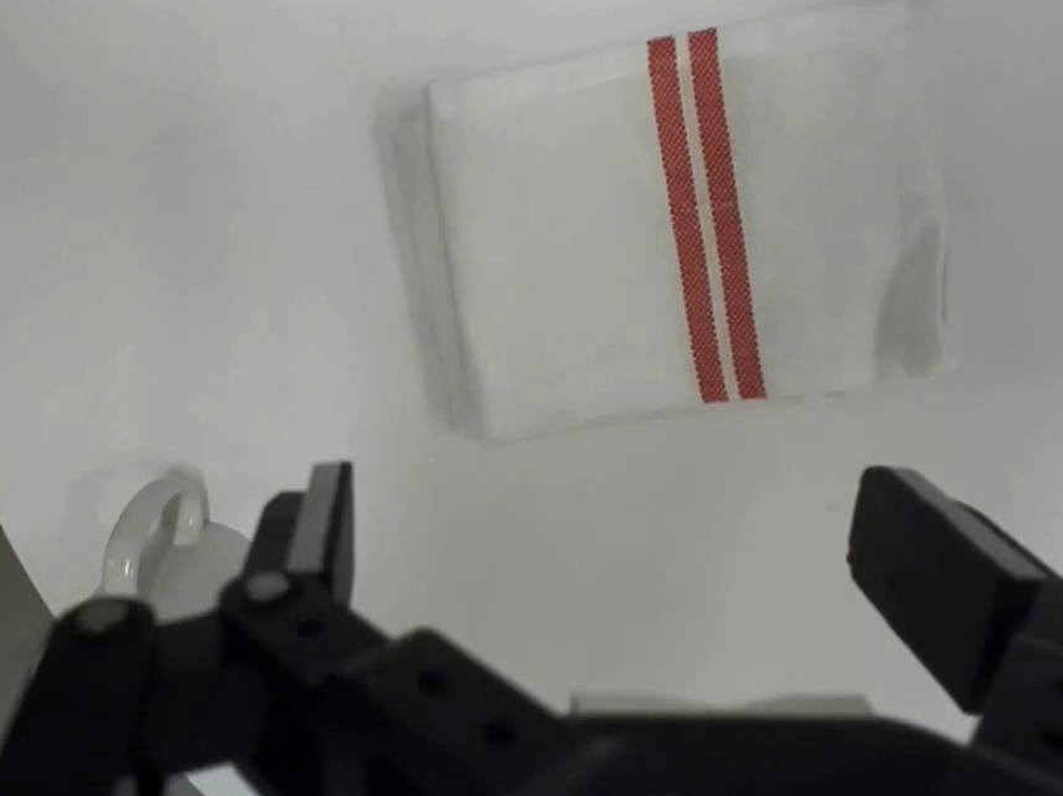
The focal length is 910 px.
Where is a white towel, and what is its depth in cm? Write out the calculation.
Pixel: (679, 214)
Endpoints: (418, 260), (940, 185)
Span in the image = √((940 - 418)² + (260 - 185)²) = 527 px
Real span ≈ 20.4 cm
Distance from the camera = focal length × real span / span in the image = 910 × 20.4 / 527 = 35.2 cm
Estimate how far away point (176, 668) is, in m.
0.108
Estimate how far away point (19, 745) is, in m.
0.089
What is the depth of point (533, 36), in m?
0.362
